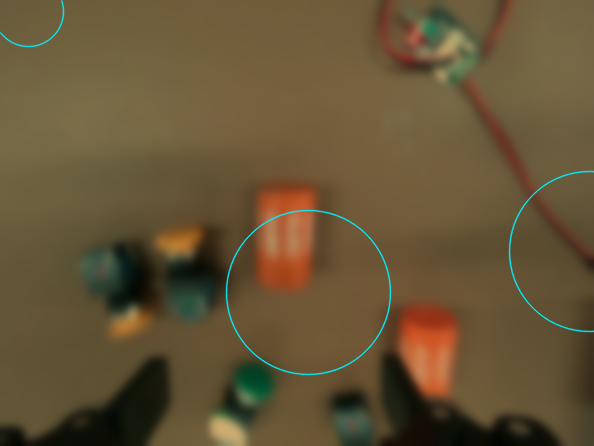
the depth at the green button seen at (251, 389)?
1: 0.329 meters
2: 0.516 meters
1
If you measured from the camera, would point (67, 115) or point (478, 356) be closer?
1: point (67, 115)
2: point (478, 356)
1
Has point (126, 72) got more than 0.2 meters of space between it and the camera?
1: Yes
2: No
1
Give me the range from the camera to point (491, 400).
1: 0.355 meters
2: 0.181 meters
1
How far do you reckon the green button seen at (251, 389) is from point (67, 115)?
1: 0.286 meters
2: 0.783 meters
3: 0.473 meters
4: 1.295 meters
1
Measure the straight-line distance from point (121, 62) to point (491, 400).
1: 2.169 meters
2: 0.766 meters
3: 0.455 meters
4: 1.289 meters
3
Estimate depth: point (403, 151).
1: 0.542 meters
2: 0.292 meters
2
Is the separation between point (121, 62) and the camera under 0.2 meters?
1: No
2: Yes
1
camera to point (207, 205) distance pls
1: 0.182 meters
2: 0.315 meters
2
